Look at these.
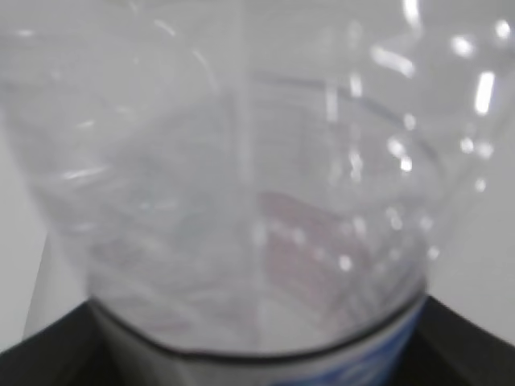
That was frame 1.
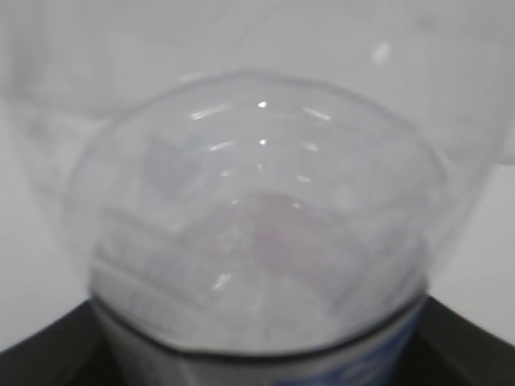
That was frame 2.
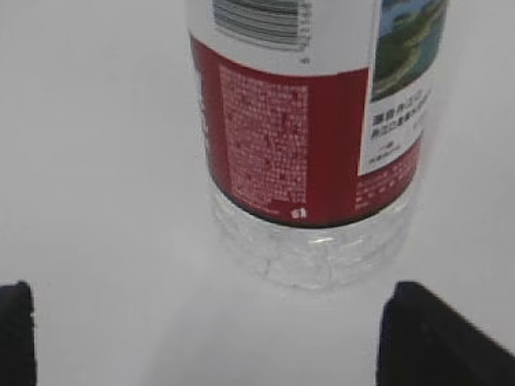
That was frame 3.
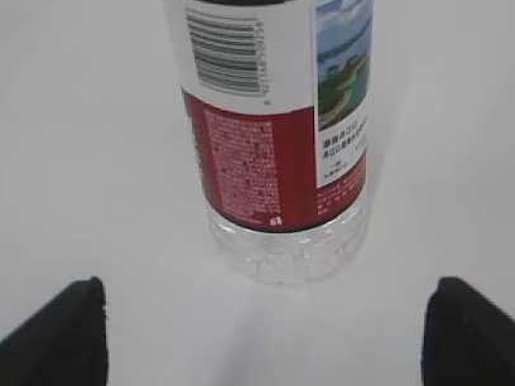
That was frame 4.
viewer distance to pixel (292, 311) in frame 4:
9.5 inches.
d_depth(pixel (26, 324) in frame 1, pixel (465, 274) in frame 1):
6.1 inches.
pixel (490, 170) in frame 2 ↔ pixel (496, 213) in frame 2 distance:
2.3 inches.
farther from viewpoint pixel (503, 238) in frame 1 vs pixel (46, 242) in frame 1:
Pixel (46, 242) in frame 1.
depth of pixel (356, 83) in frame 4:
7.5 inches.
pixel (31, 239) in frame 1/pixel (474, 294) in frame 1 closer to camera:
Pixel (474, 294) in frame 1.
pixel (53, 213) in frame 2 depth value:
11.8 inches.
